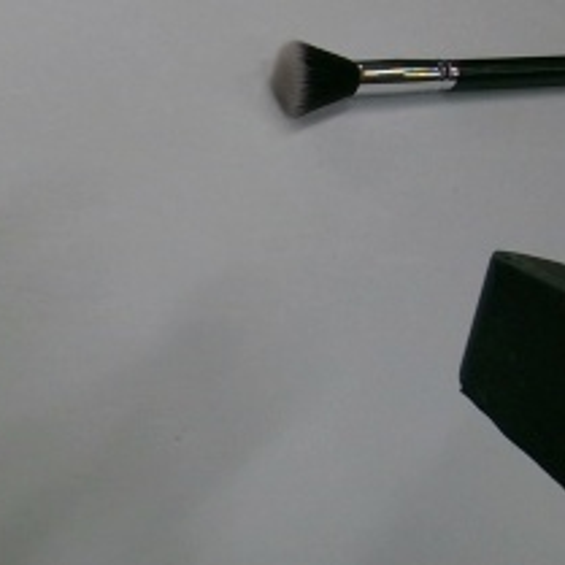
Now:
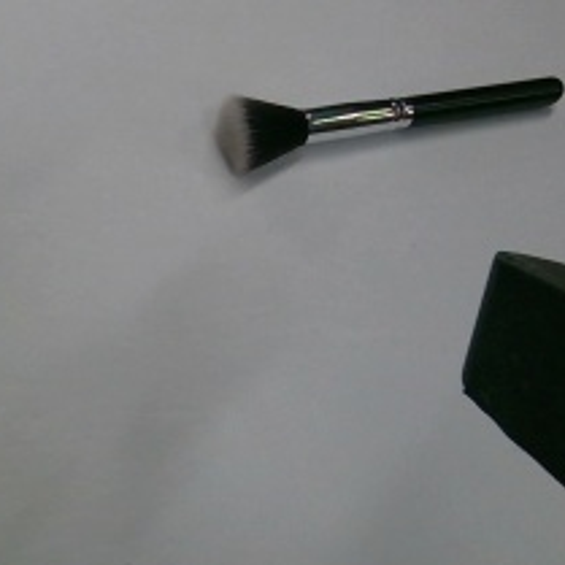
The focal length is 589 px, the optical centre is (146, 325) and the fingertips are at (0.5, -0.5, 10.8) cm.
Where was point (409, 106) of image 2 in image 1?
[455, 68]
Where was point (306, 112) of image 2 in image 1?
[358, 63]
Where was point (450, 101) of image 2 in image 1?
[493, 68]
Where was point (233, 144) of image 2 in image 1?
[289, 83]
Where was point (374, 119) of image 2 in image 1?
[421, 76]
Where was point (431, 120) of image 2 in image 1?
[473, 85]
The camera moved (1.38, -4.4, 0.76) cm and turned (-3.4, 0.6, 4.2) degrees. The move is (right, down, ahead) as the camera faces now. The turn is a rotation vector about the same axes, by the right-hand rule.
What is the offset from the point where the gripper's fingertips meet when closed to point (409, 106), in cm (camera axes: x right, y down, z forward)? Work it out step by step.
In image 1: (455, 68)
Lens distortion: small
With the camera's turn undone = (455, 68) rotated by (3.4, -0.6, -4.2) degrees = (435, 4)
Shift in y = 4 - 106 = -102 px
Pixels from centre = 4 - 325 = -321 px
Depth = (focal length * move down - pixels from centre * move ahead) / shift = (589 * (-4.4) - (-321) * 0.76) / (-102) = (-2591.6 - (-243.96)) / (-102) = -2347.64 / (-102) = 23.0 cm
Right of the camera = (x - centre x) * depth / focal length = (409 - 146) * 23.0 / 589 = 10.3 cm
Down from the camera = (y - centre y) * depth / focal length = (106 - 325) * 23.0 / 589 = -8.6 cm
Offset = (right, down, depth) - fingertips = (10.3, -8.6, 23.0) - (0.5, -0.5, 10.8) = (9.8, -8.1, 12.2) cm
Between the fingers? no
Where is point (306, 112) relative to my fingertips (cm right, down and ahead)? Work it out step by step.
In image 1: (358, 63)
Lens distortion: small
With the camera's turn undone = (358, 63) rotated by (3.4, -0.6, -4.2) degrees = (336, 6)
Shift in y = 6 - 112 = -106 px
Pixels from centre = 6 - 325 = -319 px
Depth = (focal length * move down - pixels from centre * move ahead) / shift = (589 * (-4.4) - (-319) * 0.76) / (-106) = (-2591.6 - (-242.44)) / (-106) = -2349.16 / (-106) = 22.2 cm
Right of the camera = (x - centre x) * depth / focal length = (306 - 146) * 22.2 / 589 = 6.0 cm
Down from the camera = (y - centre y) * depth / focal length = (112 - 325) * 22.2 / 589 = -8.0 cm
Offset = (right, down, depth) - fingertips = (6.0, -8.0, 22.2) - (0.5, -0.5, 10.8) = (5.5, -7.5, 11.4) cm
Between the fingers? no
